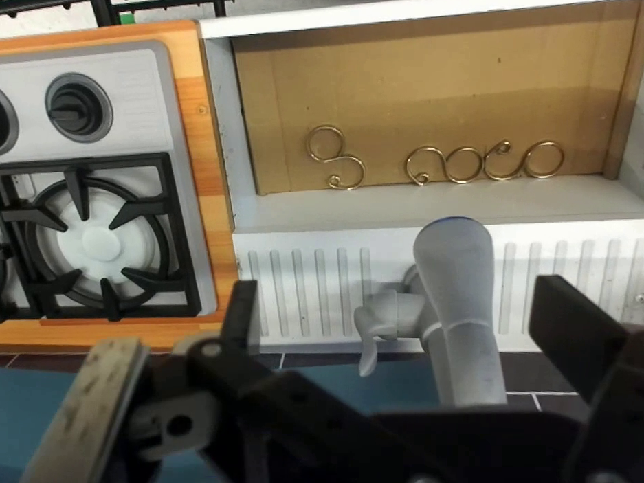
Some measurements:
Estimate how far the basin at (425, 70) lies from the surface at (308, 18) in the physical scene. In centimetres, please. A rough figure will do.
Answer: About 14 cm
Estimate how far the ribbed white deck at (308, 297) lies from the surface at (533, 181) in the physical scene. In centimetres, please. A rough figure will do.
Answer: About 23 cm
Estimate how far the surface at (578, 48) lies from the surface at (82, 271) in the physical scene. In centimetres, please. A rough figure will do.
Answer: About 46 cm
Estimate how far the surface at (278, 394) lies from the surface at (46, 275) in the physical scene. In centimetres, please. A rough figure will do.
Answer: About 40 cm
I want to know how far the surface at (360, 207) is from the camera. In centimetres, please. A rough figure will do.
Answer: About 46 cm
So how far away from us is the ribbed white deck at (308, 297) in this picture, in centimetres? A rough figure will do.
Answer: About 44 cm
